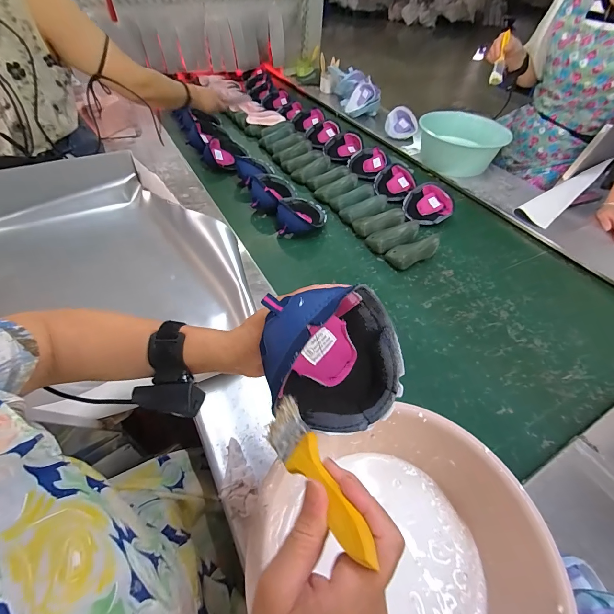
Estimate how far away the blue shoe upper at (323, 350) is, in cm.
32.5
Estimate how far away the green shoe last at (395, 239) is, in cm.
88.4
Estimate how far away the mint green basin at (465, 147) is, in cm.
119.0
